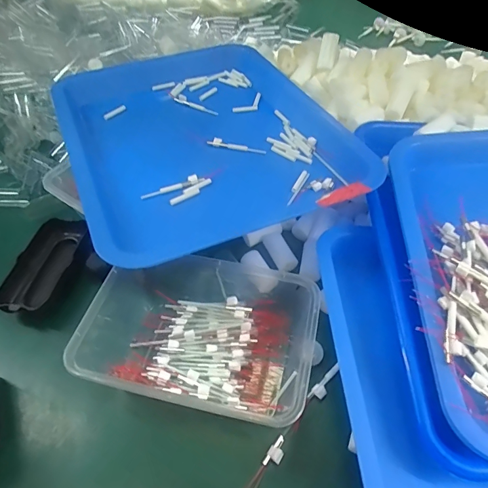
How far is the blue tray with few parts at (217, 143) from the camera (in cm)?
43.2
